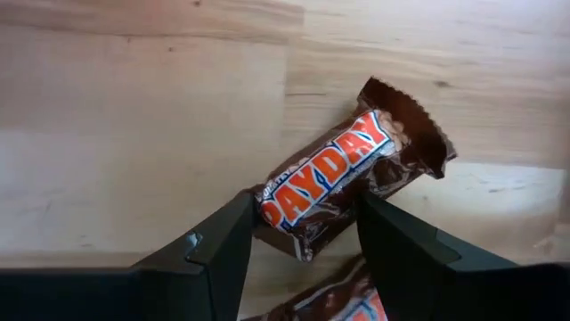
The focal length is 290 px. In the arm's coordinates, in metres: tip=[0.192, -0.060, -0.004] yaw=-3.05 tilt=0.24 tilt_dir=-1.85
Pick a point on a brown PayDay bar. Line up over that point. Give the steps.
Brown PayDay bar: at (334, 174)
Going straight down, the gripper lands at: (311, 207)
Offset right in the picture: about 0.006 m
Offset up in the picture: about 0.014 m
Picture right, in the arm's axes = (cos(yaw), sin(yaw)) = (cos(-3.05), sin(-3.05)) = (-0.996, -0.091)
Picture up, in the arm's axes = (-sin(yaw), cos(yaw)) = (0.091, -0.996)
Move = offset right * picture right + offset up * picture up = 0.006 * (-0.996, -0.091) + 0.014 * (0.091, -0.996) = (-0.005, -0.014) m
New position = tip + move = (0.192, -0.060) + (-0.005, -0.014) = (0.187, -0.074) m
Length of the move = sqrt((-0.005)^2 + (-0.014)^2) = 0.015 m
Already lined up (within 0.02 m)? 0.015 < 0.02, so yes
